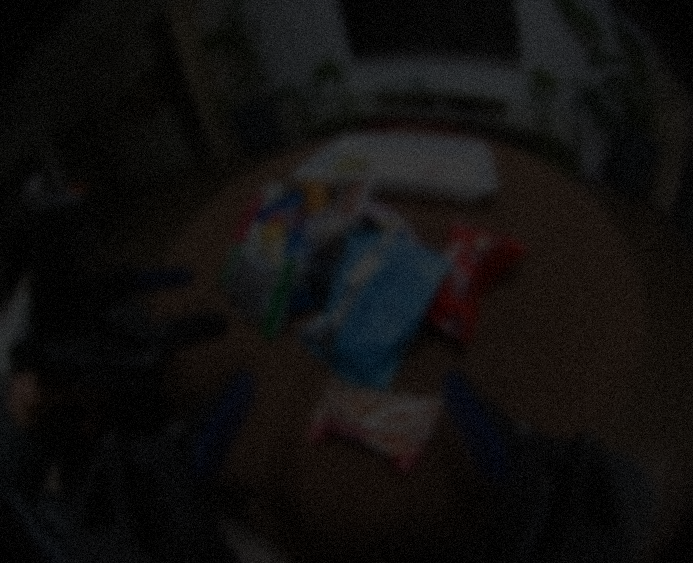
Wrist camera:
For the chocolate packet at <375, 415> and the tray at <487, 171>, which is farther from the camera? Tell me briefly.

The tray sits farther back.

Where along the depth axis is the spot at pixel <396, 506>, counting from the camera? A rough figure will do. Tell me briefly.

That's 124 mm.

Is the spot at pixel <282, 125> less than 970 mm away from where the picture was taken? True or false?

False

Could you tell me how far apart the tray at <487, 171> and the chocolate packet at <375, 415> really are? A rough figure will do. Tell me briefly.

330 mm

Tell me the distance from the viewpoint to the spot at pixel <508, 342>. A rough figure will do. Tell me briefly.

It's about 177 mm away.

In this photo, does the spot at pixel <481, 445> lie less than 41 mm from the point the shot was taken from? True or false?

False

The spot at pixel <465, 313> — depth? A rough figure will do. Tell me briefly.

Somewhere near 182 mm.

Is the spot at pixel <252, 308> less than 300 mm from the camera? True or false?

True

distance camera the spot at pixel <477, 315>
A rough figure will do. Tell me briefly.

About 197 mm from the camera.

